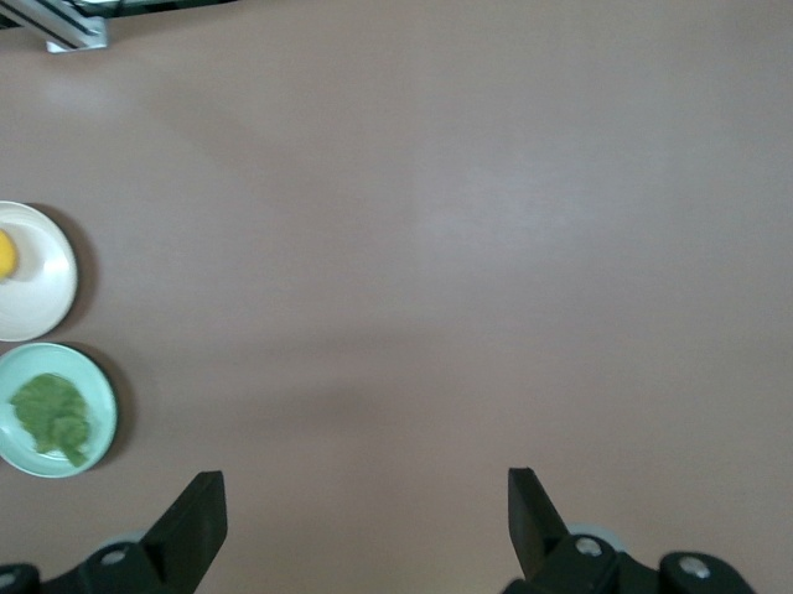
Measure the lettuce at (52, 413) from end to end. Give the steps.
Actual size ≈ 14.1 cm
Edge pixels: (32, 379), (82, 462)
Apparent size = √((82 − 32)² + (462 − 379)²) = 97 px
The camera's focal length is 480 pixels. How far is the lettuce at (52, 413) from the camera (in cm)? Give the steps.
Depth = focal length × actual size / apparent size = 480 × 14.1 / 97 = 69.8 cm
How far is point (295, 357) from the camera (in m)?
0.677
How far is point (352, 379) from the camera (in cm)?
67.5
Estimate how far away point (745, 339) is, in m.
0.637
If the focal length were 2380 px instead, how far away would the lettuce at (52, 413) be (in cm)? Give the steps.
Depth = focal length × actual size / apparent size = 2380 × 14.1 / 97 = 346.0 cm
